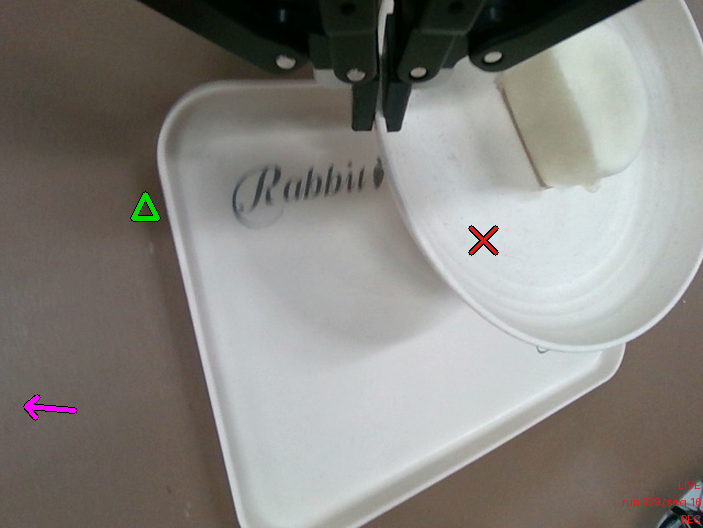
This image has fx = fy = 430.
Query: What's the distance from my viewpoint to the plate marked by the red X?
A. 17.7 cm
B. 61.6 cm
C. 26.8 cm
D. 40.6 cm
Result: A
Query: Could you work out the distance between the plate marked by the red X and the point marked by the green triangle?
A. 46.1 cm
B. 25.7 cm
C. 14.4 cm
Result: C
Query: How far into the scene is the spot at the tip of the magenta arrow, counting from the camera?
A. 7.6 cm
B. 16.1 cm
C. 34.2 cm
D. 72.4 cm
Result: B
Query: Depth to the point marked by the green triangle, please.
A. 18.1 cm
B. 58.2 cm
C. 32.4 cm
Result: A
